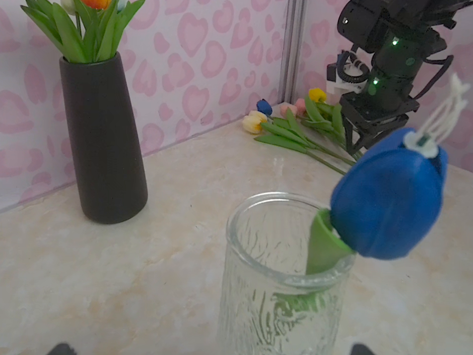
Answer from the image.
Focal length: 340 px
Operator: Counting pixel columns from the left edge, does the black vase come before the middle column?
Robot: yes
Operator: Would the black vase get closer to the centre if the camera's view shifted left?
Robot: yes
